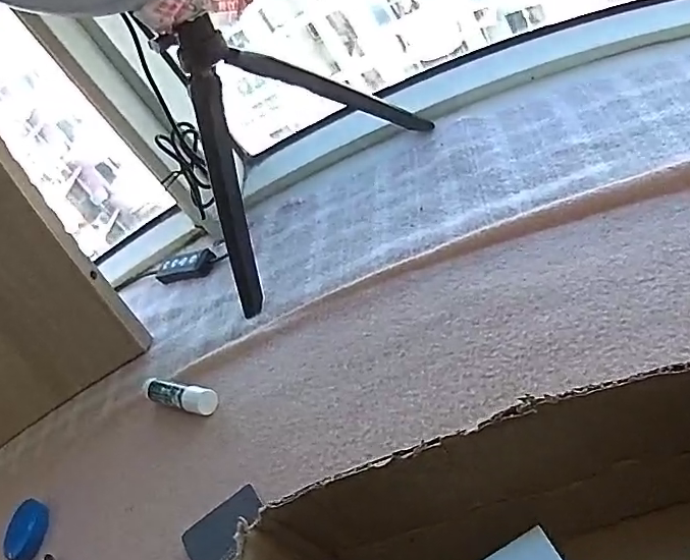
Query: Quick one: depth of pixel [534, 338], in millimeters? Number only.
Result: 269
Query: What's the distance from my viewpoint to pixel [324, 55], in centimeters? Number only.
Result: 50.9
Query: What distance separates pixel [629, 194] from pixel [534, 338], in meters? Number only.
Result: 0.101
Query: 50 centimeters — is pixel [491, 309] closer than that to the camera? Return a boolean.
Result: True
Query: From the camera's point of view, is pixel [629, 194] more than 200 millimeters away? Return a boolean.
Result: True
